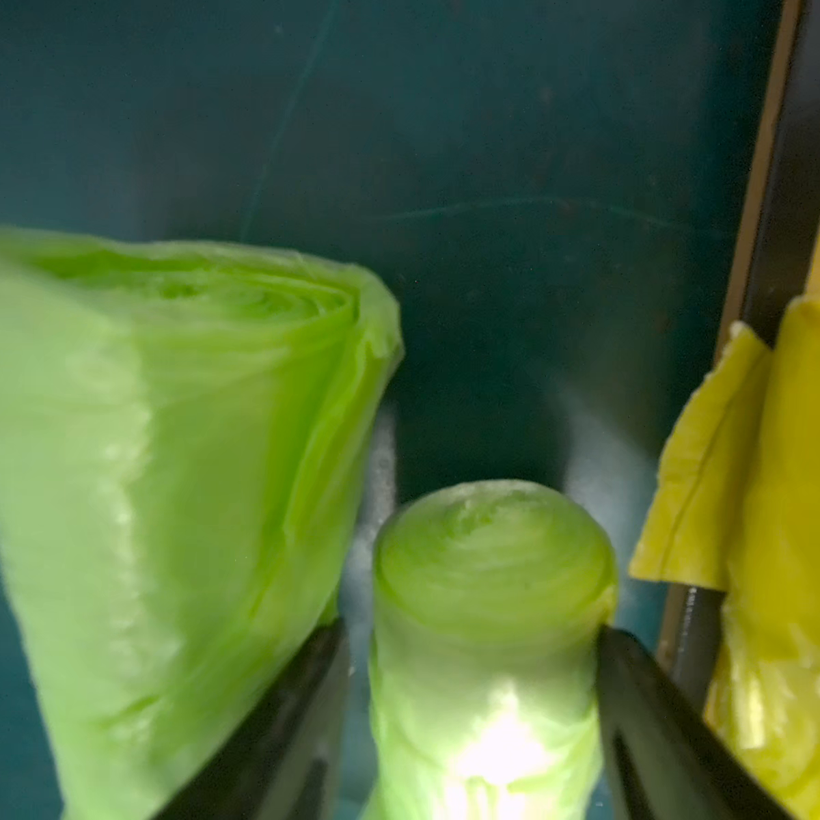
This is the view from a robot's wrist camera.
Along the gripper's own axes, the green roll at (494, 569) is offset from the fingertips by 0.4cm right, 2.1cm up and 0.2cm forward.
